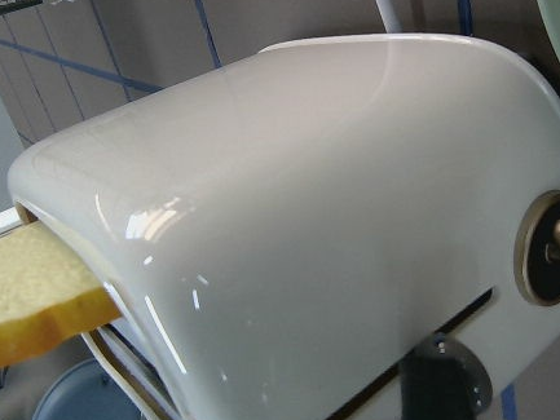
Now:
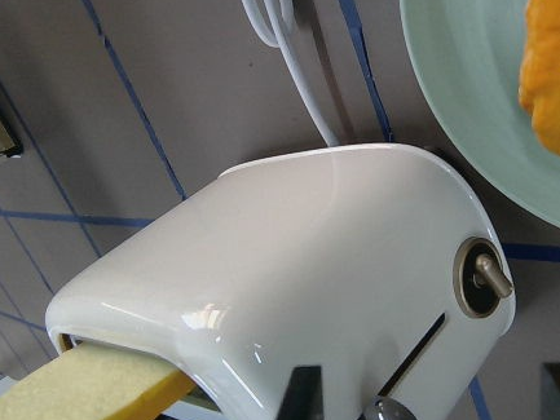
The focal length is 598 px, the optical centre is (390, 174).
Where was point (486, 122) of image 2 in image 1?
out of view
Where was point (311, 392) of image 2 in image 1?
on the gripper
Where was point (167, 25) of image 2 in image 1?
out of view
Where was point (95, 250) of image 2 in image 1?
hidden
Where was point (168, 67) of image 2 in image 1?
out of view
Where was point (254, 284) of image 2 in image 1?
[220, 198]
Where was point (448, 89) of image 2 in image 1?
out of view
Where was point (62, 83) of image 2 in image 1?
out of view
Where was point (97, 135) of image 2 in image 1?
out of view
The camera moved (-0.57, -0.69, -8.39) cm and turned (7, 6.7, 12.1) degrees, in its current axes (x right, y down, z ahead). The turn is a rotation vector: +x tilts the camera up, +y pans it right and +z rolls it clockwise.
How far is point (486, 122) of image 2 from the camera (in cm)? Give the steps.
Same point in image 1: out of view, so can't triangulate
Depth ≈ 27.8 cm
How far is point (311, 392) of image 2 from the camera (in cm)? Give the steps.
Same point in image 1: it moves with the camera, so can't triangulate
Depth ≈ 13.8 cm
